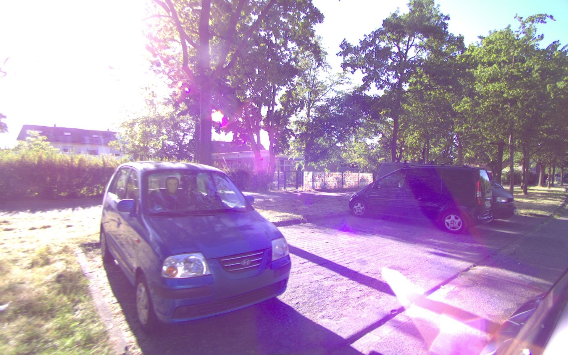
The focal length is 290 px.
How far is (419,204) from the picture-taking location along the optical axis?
336 inches

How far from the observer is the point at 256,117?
21723 millimetres

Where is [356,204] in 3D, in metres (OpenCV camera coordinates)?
(2.62, 1.01, 10.04)

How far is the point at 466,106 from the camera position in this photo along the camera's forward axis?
1824 cm

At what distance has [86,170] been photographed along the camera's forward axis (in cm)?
1334

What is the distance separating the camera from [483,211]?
755 centimetres

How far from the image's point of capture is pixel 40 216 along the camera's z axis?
802 centimetres

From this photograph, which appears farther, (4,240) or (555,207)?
(555,207)

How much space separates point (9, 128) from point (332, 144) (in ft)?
148

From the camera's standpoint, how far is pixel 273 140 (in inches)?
864

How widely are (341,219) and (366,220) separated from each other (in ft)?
2.54

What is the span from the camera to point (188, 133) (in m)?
35.6

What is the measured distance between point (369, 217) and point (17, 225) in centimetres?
935

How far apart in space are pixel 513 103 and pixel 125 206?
20.1m

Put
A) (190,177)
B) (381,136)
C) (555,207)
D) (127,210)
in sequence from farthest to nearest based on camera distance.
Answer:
(381,136), (555,207), (190,177), (127,210)

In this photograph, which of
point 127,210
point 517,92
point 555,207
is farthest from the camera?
point 517,92

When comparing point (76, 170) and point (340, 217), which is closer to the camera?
point (340, 217)

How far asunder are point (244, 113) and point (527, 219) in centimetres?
1789

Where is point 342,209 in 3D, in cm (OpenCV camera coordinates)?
(215, 116, 1015)

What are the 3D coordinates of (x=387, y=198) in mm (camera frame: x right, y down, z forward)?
(3380, 752, 9247)

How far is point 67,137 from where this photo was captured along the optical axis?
5724 cm

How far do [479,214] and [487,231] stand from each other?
0.92m

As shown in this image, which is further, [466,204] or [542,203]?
[542,203]
